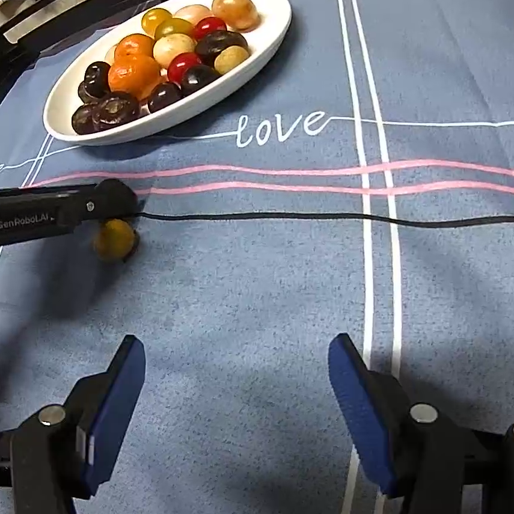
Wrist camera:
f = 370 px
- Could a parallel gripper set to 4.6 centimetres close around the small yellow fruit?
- yes
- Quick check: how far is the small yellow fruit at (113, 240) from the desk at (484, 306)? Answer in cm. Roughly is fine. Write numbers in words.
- twenty centimetres
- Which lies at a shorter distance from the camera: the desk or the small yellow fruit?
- the desk
